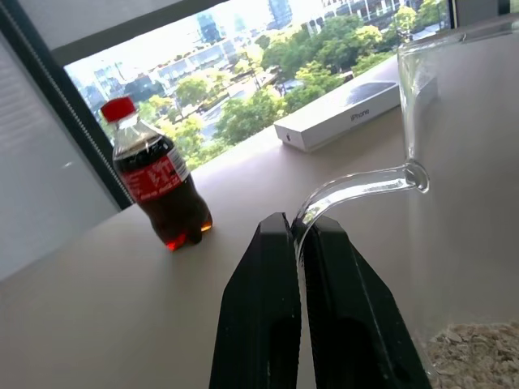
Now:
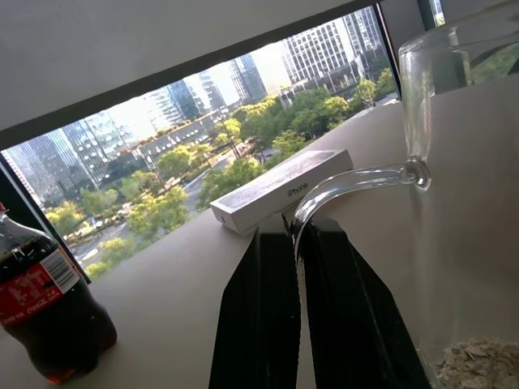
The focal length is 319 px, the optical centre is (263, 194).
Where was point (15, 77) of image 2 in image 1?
out of view
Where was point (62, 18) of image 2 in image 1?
out of view
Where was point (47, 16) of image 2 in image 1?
out of view
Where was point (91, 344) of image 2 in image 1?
[198, 224]
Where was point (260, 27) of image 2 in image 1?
out of view
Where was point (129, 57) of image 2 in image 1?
out of view
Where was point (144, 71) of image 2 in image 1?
out of view
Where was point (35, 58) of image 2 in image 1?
out of view
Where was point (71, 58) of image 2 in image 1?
out of view
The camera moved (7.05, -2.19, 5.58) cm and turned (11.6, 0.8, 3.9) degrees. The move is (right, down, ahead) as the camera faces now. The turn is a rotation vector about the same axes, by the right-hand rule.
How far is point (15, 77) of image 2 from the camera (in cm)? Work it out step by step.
Same point in image 1: out of view, so can't triangulate
Depth by eye ≈ 45.6 cm
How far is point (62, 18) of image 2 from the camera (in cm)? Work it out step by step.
Same point in image 1: out of view, so can't triangulate
Depth by eye ≈ 46.2 cm
